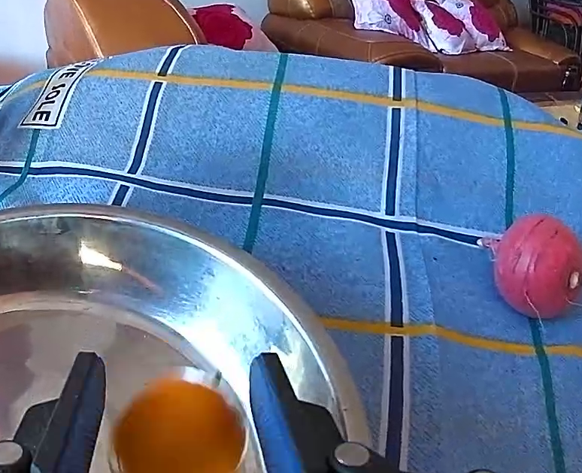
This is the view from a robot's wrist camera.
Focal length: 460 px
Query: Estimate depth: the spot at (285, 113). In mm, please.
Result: 277 mm from the camera.
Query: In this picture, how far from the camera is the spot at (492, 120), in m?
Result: Roughly 0.275 m.
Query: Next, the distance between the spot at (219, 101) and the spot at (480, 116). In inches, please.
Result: Roughly 6.7 in in a straight line.
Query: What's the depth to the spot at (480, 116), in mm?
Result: I'd estimate 276 mm.
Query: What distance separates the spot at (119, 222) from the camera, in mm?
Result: 185 mm, roughly.
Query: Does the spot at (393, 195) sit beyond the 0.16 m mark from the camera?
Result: Yes
